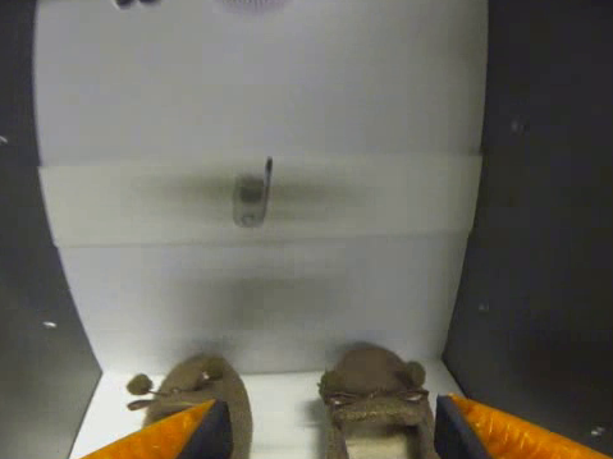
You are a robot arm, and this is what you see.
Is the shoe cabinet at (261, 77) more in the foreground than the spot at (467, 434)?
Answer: no
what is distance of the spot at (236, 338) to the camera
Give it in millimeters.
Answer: 349 mm
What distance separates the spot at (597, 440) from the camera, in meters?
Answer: 0.163 m
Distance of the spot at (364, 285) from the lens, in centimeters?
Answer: 33.7 cm
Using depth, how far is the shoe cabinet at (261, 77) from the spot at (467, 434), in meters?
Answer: 0.265 m
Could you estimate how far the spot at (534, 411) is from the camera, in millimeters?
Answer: 229 mm
